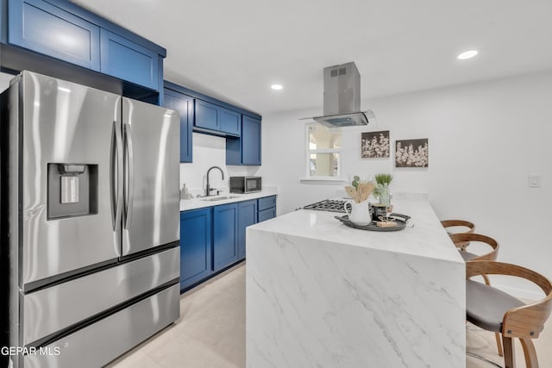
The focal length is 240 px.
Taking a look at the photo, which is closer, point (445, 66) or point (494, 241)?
point (494, 241)

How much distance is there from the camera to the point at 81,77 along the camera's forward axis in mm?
1793

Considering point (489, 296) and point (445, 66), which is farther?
point (445, 66)

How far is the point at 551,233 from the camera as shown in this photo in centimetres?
253

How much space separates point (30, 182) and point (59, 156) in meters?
0.18

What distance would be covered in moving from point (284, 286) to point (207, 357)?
90 cm

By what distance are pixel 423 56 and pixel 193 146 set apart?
114 inches

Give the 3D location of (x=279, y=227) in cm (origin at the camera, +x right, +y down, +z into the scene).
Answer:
(2, 27, 149)

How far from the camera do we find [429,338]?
101 cm

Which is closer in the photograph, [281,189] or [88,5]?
[88,5]

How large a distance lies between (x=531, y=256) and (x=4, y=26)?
4748 millimetres

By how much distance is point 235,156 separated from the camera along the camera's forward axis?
3.97m

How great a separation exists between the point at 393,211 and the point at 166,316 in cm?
215

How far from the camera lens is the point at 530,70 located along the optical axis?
2512 mm

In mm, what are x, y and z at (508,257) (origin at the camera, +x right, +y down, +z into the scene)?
(2615, 825, 2707)

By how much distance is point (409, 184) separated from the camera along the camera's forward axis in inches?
127

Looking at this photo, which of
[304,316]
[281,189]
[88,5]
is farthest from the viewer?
[281,189]

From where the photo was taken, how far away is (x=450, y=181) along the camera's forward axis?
2988 mm

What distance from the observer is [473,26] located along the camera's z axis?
1.76 meters

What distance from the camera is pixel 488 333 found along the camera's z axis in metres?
1.95

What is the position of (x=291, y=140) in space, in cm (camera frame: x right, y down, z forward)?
(27, -74, 412)

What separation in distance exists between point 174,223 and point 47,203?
0.82 m

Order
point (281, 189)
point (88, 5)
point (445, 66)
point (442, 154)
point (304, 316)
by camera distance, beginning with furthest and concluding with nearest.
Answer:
point (281, 189), point (442, 154), point (445, 66), point (88, 5), point (304, 316)
